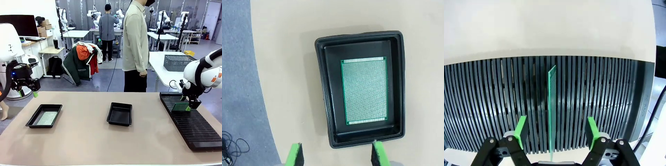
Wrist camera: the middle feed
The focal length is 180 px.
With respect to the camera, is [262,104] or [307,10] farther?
[262,104]

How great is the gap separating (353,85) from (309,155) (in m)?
0.170

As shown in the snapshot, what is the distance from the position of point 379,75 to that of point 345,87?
6.3 cm

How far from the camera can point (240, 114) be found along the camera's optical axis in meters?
1.217

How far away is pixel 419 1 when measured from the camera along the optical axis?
0.270m

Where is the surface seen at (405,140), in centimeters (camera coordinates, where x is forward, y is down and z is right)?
(33.1, 12.0, 15.3)

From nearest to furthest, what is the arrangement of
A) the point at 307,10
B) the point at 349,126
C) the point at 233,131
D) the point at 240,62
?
the point at 307,10, the point at 349,126, the point at 240,62, the point at 233,131

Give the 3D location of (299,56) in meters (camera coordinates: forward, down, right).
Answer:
(0.290, -0.045, -0.056)

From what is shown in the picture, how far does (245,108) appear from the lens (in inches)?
47.53

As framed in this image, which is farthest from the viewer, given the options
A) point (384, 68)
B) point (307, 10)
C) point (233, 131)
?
point (233, 131)

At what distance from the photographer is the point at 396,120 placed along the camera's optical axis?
0.987 feet

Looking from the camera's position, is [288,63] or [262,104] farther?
[262,104]

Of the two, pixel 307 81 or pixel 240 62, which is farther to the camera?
pixel 240 62

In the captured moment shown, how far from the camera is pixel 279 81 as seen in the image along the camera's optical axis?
298 mm

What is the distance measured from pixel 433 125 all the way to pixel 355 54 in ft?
0.745

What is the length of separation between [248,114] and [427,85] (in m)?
1.257

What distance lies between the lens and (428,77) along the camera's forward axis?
0.302 m

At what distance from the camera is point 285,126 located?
31.8 centimetres

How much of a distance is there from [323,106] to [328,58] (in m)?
0.085

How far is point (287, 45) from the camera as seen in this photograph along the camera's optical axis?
285mm

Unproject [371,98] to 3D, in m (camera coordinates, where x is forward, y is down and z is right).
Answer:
(0.305, 0.026, 0.069)

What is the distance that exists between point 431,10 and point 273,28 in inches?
11.41

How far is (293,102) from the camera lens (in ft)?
1.008
